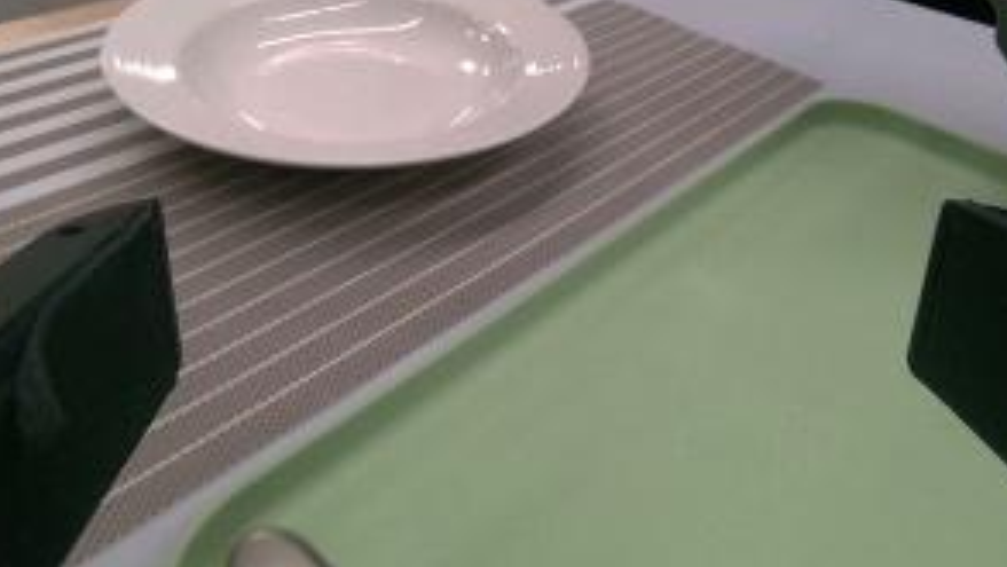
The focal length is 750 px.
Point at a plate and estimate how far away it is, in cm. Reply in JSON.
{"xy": [300, 60], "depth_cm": 37.5}
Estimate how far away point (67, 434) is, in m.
0.07
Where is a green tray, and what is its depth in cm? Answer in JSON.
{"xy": [675, 455], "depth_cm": 21.0}
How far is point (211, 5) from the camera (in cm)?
36.6
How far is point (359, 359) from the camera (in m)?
0.23
